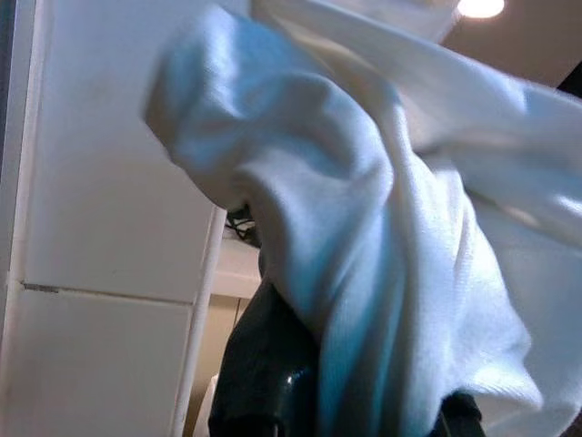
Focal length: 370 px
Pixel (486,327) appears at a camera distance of 7 centimeters.
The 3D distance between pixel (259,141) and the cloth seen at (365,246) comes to 3 centimeters.
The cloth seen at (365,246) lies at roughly 6 centimeters from the camera.
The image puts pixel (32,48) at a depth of 28 centimeters.
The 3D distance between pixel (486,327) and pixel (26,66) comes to 35 centimeters.
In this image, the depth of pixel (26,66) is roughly 28 centimeters.
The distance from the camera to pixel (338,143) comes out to 7 centimeters.
